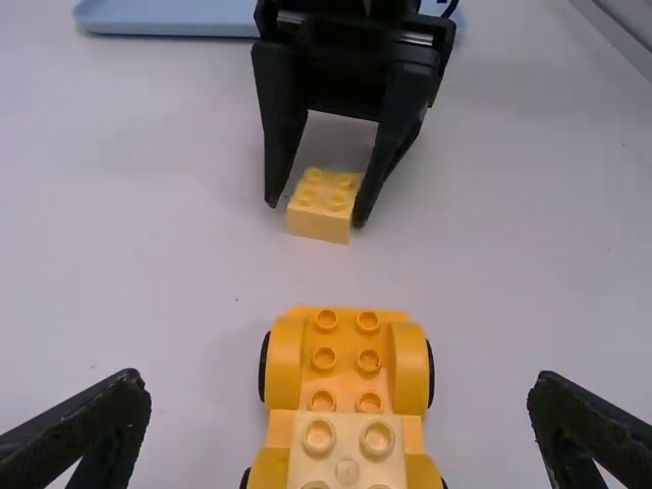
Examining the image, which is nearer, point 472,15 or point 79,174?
point 79,174

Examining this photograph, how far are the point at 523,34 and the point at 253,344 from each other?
0.420 m

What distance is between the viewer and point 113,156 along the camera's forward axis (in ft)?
0.843

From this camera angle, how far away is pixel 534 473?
142 mm

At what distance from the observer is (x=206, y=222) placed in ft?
0.721

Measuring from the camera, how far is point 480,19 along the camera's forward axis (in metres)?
0.430

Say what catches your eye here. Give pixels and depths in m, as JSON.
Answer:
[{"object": "pale yellow block", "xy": [348, 453], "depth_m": 0.110}]

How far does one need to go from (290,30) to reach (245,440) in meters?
0.192

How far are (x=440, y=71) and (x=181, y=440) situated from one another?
21.5 centimetres

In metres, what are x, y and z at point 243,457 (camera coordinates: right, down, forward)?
(-0.033, 0.076, 0.143)

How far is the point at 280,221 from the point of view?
22.2cm

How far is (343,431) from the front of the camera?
0.373 feet

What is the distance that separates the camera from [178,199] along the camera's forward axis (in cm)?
23.1

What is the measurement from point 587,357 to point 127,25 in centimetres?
44.6

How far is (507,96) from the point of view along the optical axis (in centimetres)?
32.1

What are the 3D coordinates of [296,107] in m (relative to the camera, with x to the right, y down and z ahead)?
(-0.021, -0.078, 0.219)

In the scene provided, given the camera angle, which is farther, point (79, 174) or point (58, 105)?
point (58, 105)

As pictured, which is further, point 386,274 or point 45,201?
point 45,201
